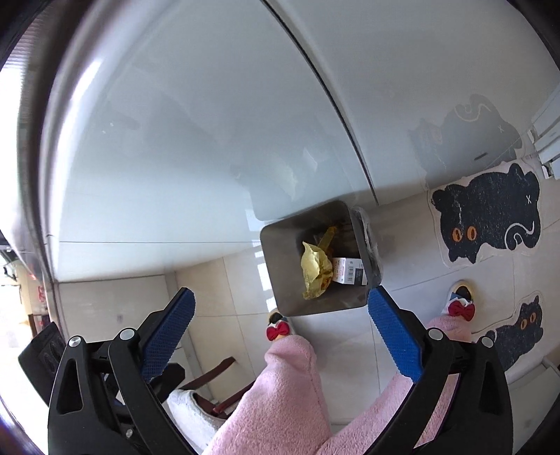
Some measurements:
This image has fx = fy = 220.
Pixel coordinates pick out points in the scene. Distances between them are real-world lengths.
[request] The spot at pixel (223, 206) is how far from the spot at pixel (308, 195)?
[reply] I get 13.1 cm.
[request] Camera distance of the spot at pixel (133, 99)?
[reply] Maybe 7.7 cm.
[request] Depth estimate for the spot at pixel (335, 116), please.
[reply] It's about 14.2 cm away.
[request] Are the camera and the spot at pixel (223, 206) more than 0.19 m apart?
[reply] Yes.
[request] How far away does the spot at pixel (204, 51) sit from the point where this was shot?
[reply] Roughly 6.7 cm.
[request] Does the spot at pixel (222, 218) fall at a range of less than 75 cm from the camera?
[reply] Yes.
